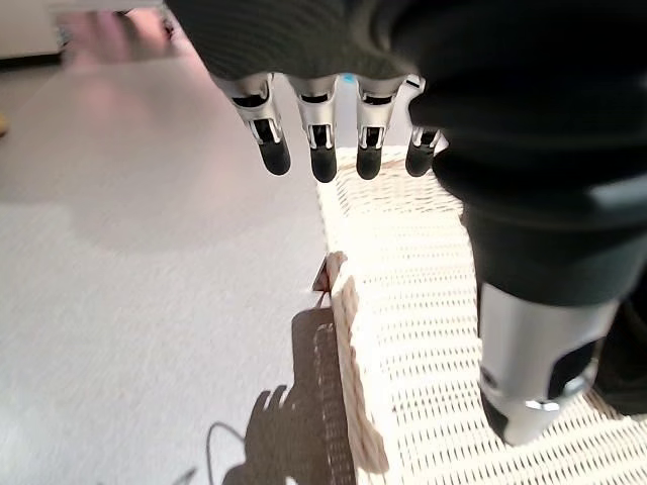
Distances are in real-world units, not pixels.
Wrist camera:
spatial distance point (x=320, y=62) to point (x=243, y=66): 20 millimetres
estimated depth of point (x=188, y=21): 72 millimetres
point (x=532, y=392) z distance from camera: 85 millimetres
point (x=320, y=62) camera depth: 77 millimetres
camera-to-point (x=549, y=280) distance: 63 millimetres
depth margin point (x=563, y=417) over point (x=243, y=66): 201 millimetres
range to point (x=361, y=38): 66 millimetres
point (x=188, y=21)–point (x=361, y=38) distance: 40 millimetres
